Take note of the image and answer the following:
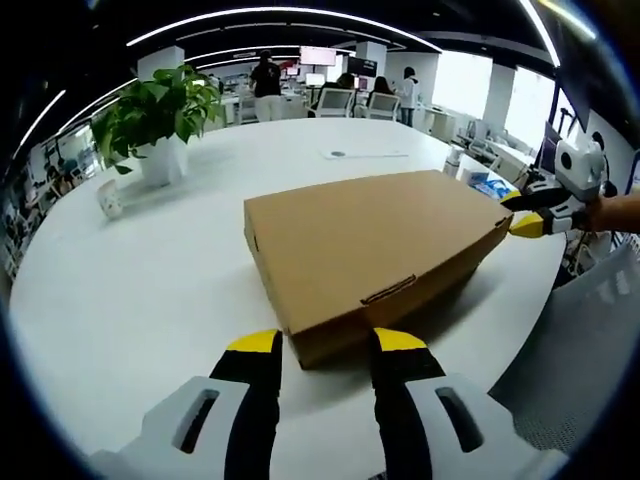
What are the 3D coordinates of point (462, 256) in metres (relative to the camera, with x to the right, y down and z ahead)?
(0.107, 0.014, 0.143)

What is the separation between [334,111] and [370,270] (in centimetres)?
282.0

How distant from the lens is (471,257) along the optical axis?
0.157 meters

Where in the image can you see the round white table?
(131, 280)

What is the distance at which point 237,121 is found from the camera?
102.35 inches

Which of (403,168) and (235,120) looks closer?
(403,168)

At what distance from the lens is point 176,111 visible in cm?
28.2

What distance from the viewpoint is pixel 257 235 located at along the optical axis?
152mm

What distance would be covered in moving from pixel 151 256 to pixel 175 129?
24.5 cm

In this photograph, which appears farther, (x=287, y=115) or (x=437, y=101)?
(x=437, y=101)

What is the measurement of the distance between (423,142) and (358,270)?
0.903 metres

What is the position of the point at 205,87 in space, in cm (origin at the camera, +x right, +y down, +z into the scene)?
(-31.9, -39.5, 37.8)

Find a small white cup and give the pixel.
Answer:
(110, 197)

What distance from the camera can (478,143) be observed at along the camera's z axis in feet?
9.221

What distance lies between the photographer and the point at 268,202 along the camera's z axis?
18.6cm

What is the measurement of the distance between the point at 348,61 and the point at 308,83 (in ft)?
2.969

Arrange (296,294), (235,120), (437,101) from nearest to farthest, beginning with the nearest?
(296,294) → (235,120) → (437,101)

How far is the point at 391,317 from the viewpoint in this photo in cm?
12.9

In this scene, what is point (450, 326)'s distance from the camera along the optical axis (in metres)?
0.201

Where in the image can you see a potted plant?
(155,112)
